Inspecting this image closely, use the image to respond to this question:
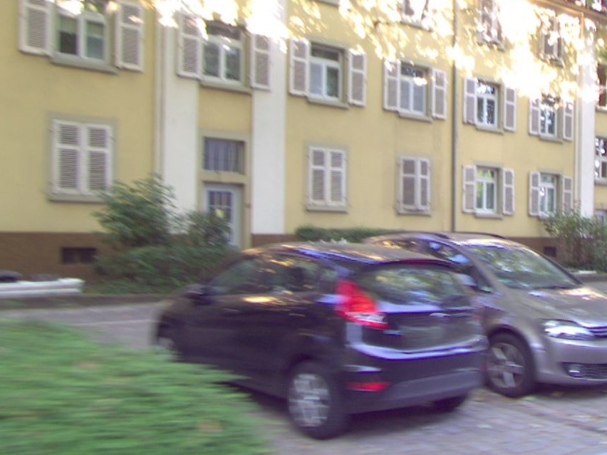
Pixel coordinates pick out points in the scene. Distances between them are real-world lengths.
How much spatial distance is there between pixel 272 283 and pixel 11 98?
11940 mm

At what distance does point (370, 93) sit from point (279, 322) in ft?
54.0

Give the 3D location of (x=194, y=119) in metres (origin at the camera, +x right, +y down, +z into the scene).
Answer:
(-2.66, -2.60, 18.27)

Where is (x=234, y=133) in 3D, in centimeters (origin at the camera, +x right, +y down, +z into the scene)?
(-173, -235, 1886)

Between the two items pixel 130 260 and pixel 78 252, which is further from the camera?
pixel 78 252

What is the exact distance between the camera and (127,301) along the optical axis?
13.5m

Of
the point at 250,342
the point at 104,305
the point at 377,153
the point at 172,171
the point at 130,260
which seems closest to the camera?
the point at 250,342

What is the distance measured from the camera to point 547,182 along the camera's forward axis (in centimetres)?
2614

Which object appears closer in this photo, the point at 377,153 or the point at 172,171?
the point at 172,171

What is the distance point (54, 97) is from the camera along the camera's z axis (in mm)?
16653

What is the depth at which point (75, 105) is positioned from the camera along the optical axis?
16888mm

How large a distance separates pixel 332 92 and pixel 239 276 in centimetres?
1524

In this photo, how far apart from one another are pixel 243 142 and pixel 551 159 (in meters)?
13.0

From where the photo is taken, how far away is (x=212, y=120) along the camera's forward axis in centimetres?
1855

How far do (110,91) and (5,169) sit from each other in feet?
9.51

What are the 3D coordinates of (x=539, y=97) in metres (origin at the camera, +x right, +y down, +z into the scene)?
(8.78, -4.67, 25.54)

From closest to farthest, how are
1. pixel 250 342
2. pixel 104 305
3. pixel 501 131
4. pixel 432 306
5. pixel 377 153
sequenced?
pixel 432 306 < pixel 250 342 < pixel 104 305 < pixel 377 153 < pixel 501 131

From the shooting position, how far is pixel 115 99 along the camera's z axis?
17363 mm

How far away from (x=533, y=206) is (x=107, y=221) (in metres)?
16.2

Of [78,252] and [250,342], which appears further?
[78,252]

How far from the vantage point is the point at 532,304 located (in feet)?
22.3

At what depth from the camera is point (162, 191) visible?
58.5 feet

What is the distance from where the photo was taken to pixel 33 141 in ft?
53.9
